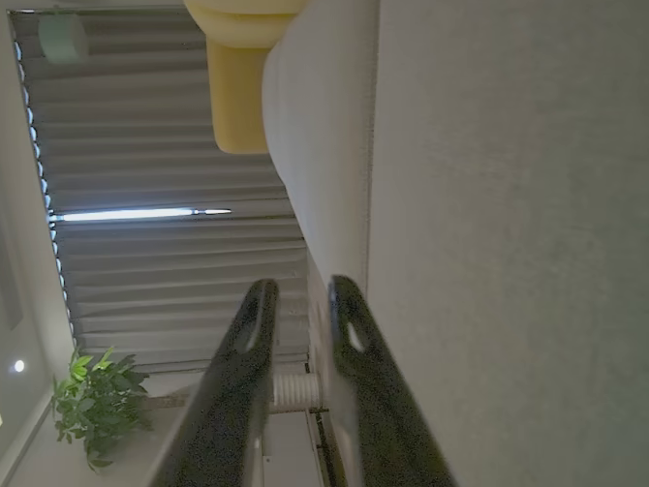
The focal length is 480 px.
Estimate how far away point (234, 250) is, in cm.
393.3
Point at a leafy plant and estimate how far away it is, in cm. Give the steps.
Location: (100, 393)
Edges: (98, 358), (105, 466)
Apparent size = sqrt((105 - 98)^2 + (466 - 358)^2) = 108 px
Actual size: about 75.0 cm
Distance = focal length * actual size / apparent size = 480 * 75.0 / 108 = 333.3 cm
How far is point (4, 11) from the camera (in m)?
3.167
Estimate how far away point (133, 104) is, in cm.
346.9
